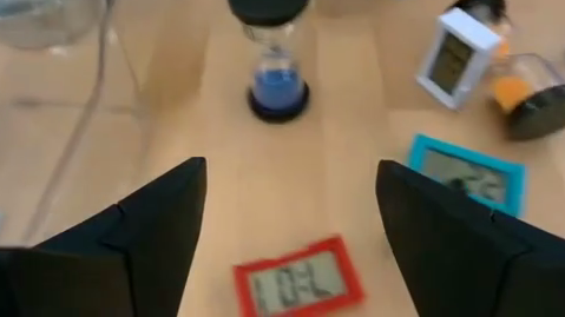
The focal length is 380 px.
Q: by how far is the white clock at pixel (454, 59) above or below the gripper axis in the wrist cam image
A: Up by 2 millimetres.
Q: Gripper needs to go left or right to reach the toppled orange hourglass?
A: Right.
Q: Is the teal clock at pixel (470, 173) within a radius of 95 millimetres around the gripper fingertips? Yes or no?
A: No.
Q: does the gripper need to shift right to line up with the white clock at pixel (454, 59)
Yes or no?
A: Yes.
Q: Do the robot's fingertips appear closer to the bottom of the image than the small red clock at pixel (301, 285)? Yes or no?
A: No.
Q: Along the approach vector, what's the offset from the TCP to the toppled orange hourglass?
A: 115 millimetres.
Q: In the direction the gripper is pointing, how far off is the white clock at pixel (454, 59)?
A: 143 millimetres.
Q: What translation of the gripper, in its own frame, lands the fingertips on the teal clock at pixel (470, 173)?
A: Right by 117 millimetres, down by 57 millimetres, forward by 102 millimetres.
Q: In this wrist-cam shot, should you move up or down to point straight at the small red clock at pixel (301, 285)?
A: Down.
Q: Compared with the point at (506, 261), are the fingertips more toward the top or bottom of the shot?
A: Top.
